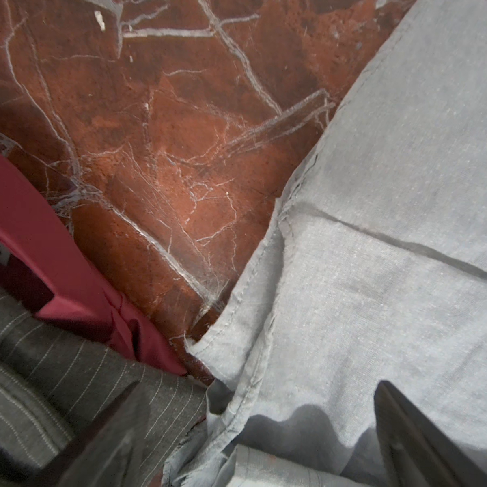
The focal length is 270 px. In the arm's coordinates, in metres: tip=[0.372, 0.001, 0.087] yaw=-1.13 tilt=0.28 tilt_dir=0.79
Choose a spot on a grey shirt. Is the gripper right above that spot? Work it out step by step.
Grey shirt: pixel (463, 210)
Spot straight below the gripper: (268, 322)
Error right in the image ≈ 0.104 m
Error up in the image ≈ 0.055 m
Image right, in the arm's axes = (cos(yaw), sin(yaw)) = (cos(-1.13), sin(-1.13)) = (0.427, -0.904)
Image up, in the arm's axes = (-sin(yaw), cos(yaw)) = (0.904, 0.427)
Move = error right × image right + error up × image up = 0.104 × (0.427, -0.904) + 0.055 × (0.904, 0.427) = (0.094, -0.071) m
Target = tip + move = (0.372, 0.001) + (0.094, -0.071) = (0.466, -0.070) m
Length of the move = √(0.094² + (-0.071)²) = 0.118 m
Lined up (within 0.02 m)? 0.118 ≥ 0.02, so no
